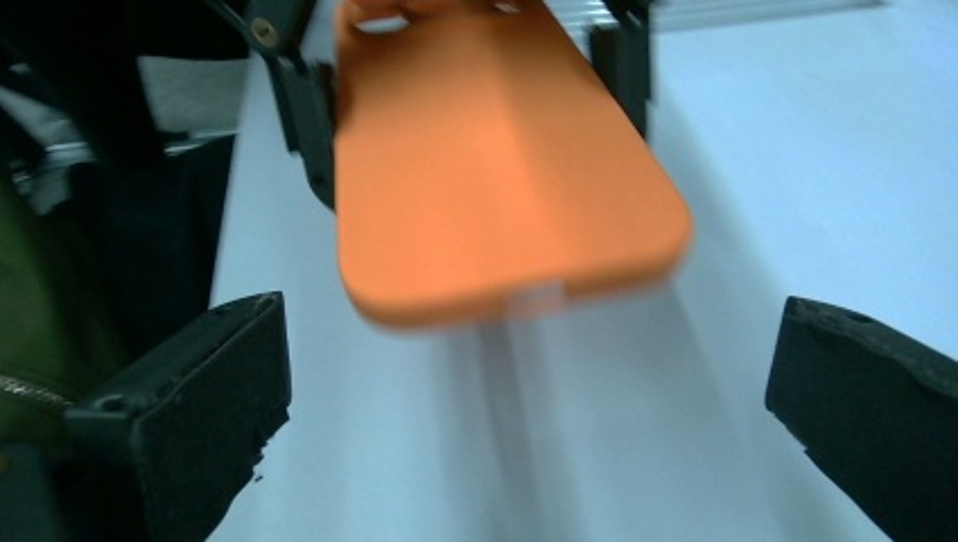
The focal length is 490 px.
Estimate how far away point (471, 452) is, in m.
0.161
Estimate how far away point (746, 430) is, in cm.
16.5
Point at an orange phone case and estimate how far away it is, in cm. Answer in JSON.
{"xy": [514, 211], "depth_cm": 10.9}
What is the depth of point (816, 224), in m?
0.212
